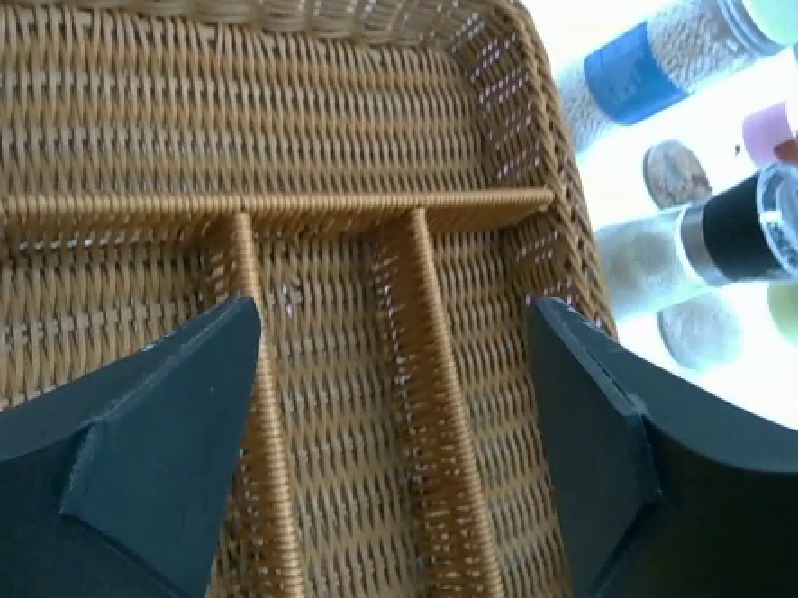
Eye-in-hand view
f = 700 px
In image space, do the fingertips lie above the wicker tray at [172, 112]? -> No.
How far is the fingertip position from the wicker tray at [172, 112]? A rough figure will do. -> I estimate 9 inches.
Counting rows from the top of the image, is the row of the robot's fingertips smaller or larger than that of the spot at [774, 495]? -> The row number is smaller for the robot's fingertips.
